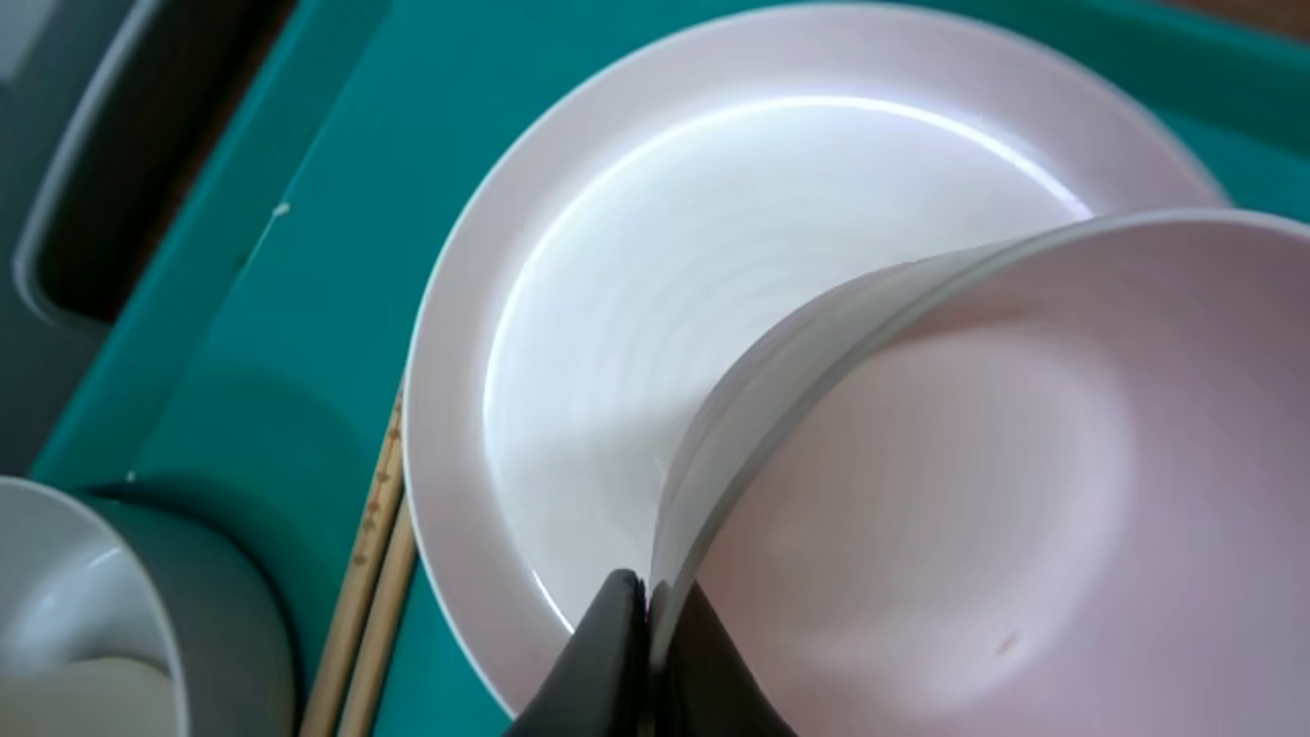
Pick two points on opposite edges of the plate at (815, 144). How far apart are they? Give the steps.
Actual span ≈ 17.6 cm
Opposite edges: (410, 497), (1039, 47)
Apparent span = √((1039 - 410)² + (497 - 47)²) = 773 px
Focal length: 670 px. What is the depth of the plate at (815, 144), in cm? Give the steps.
Distance = focal length · actual span / apparent span = 670 · 17.6 / 773 = 15.3 cm
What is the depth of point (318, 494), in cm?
18.5
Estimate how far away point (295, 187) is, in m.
0.20
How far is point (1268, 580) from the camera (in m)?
0.11
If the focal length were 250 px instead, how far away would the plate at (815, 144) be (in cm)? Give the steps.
Distance = focal length · actual span / apparent span = 250 · 17.6 / 773 = 5.7 cm
